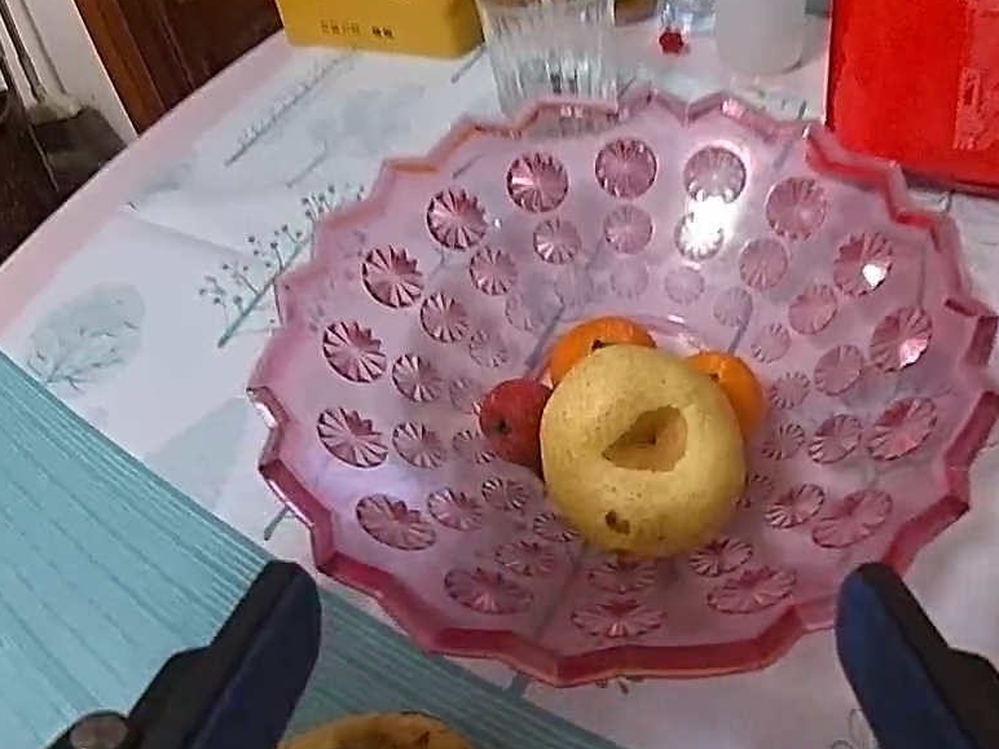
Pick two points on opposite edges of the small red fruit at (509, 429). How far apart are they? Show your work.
Physical size ≈ 3.2 cm
Endpoints: (506, 459), (516, 378)
Size in the image = √((516 − 506)² + (459 − 378)²) = 82 px
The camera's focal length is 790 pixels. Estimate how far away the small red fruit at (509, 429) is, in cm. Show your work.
Depth = focal length × physical size / size in the image = 790 × 3.2 / 82 = 30.8 cm
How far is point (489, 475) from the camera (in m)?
0.31
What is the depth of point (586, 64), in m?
0.46
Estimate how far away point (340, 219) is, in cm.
33.2
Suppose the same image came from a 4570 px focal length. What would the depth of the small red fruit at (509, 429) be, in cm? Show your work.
Depth = focal length × physical size / size in the image = 4570 × 3.2 / 82 = 178.3 cm
